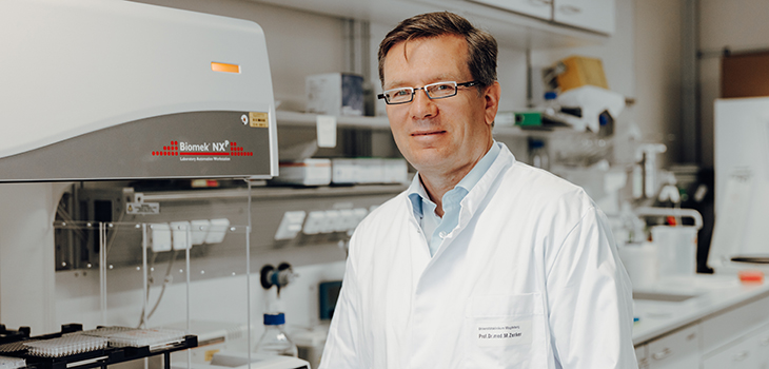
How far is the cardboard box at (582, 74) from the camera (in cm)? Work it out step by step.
Edges: (556, 77), (606, 77)
True size: about 22.5 cm
Size in pixels = 606 - 556 = 50 px
Focal length: about 710 px
Depth = focal length * true size / size in pixels = 710 * 22.5 / 50 = 319.5 cm
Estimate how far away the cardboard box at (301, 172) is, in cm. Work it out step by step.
Edges: (272, 179), (331, 178)
True size: about 17.2 cm
Size in pixels = sqrt((331 - 272)^2 + (179 - 178)^2) = 59 px
Depth = focal length * true size / size in pixels = 710 * 17.2 / 59 = 207.0 cm
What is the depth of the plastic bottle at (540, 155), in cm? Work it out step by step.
Edges: (537, 138), (539, 168)
True size: about 13.6 cm
Size in pixels = sqrt((539 - 537)^2 + (168 - 138)^2) = 30 px
Depth = focal length * true size / size in pixels = 710 * 13.6 / 30 = 321.9 cm
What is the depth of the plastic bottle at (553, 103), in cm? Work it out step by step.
Edges: (550, 91), (551, 116)
True size: about 11.1 cm
Size in pixels = sqrt((551 - 550)^2 + (116 - 91)^2) = 25 px
Depth = focal length * true size / size in pixels = 710 * 11.1 / 25 = 315.2 cm
